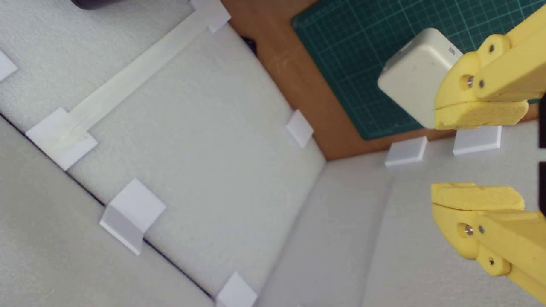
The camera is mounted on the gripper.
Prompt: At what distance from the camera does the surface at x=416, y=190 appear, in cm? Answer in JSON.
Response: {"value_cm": 63}

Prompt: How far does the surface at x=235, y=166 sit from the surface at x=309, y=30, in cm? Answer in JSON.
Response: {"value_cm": 32}

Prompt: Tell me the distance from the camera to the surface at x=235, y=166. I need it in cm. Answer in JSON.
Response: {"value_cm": 69}

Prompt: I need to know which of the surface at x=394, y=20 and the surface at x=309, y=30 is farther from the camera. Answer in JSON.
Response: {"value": "surface at x=309, y=30"}

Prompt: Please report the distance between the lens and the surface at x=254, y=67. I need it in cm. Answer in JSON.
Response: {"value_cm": 76}

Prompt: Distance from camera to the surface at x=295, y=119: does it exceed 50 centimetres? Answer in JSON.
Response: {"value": true}

